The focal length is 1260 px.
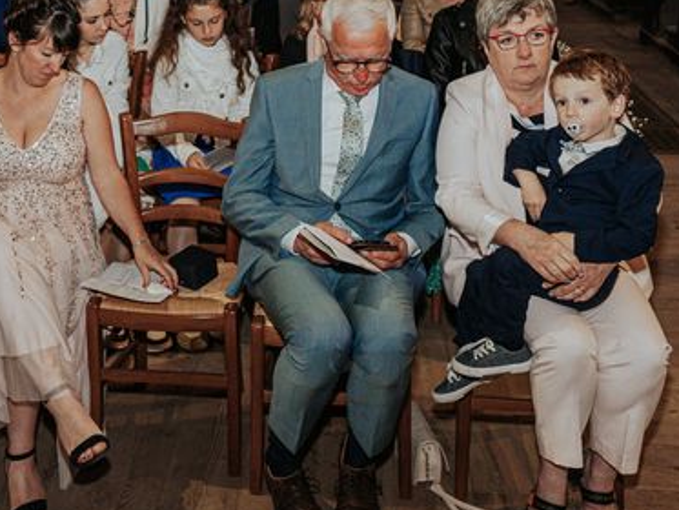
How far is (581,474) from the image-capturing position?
3.56 meters

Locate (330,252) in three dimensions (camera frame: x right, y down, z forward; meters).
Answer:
(-0.02, -0.01, 3.26)

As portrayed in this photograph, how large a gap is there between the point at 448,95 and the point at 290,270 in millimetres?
666

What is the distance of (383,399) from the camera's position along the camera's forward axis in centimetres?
327

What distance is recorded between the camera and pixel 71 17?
11.2 ft

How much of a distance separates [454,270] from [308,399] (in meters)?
0.62

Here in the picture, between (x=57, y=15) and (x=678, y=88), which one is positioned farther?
(x=678, y=88)

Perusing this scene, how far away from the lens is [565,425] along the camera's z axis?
3.15 meters

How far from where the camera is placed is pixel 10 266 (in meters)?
3.34

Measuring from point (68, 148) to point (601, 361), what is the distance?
1575mm

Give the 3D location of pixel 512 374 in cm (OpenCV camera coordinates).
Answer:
(45, 31, 331)

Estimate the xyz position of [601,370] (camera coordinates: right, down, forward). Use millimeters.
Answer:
(656, 289, 3173)

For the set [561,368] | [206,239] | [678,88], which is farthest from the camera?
[678,88]

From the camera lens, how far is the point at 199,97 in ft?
15.1

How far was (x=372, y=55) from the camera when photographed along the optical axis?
327cm

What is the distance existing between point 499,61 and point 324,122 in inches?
20.2

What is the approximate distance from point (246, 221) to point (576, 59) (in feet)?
3.26

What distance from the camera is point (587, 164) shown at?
320cm

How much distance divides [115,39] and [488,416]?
2.06 metres

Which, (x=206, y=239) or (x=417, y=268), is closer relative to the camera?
(x=417, y=268)

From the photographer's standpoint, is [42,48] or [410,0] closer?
[42,48]

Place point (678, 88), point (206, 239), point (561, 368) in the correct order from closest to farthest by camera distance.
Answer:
point (561, 368), point (206, 239), point (678, 88)

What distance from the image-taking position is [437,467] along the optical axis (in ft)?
11.8
